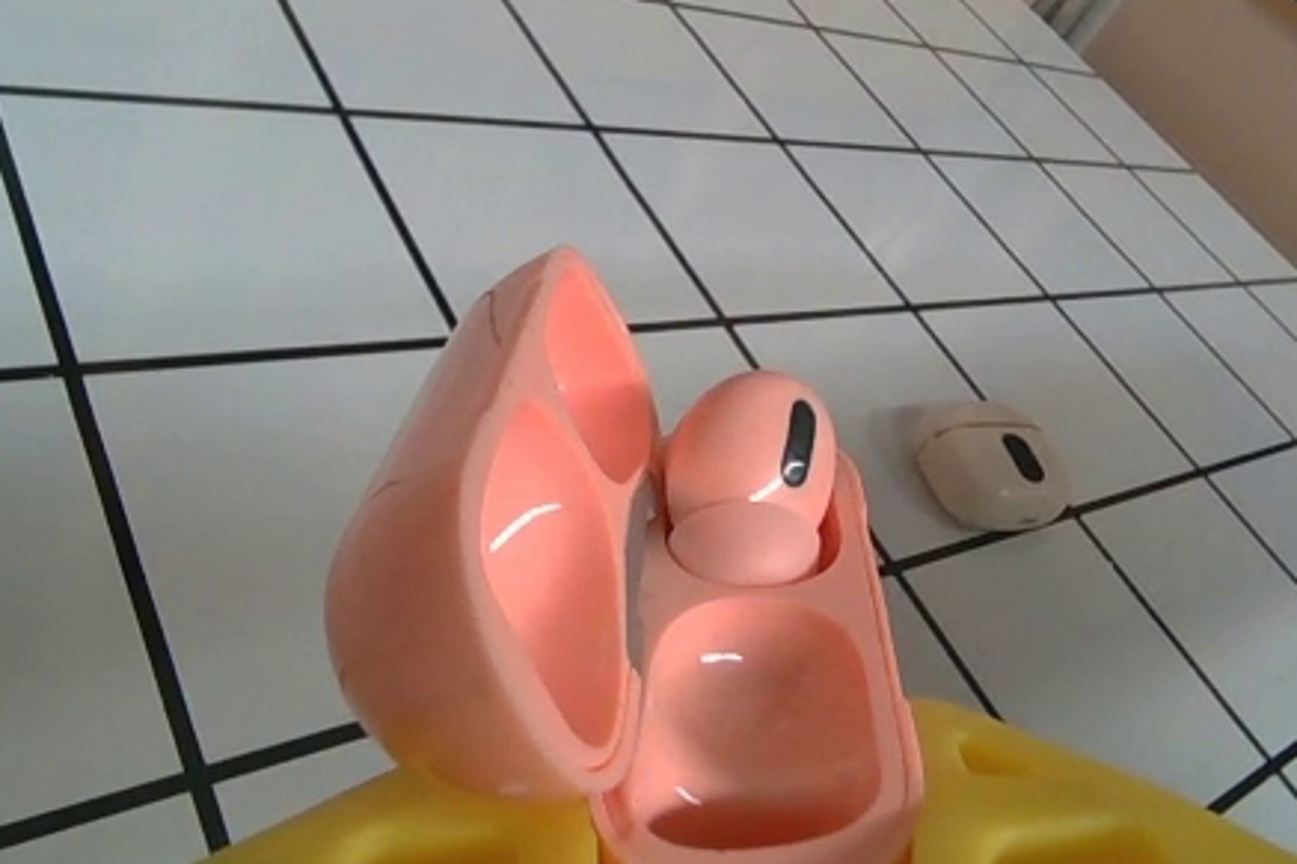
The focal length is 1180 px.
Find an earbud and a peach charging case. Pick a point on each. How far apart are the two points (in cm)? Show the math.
Earbud: pixel (752, 455), depth: about 9.7 cm
Peach charging case: pixel (743, 764), depth: about 7.7 cm
Difference across the image: about 1.8 cm
Depth difference = 9.7 - 7.7 = 2.0 cm
Distance = sqrt(difference across the image^2 + depth difference^2) = sqrt(1.8^2 + 2.0^2) = 2.7 cm
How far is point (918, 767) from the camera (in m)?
0.07
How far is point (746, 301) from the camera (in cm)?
40.9
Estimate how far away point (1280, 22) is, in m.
0.79
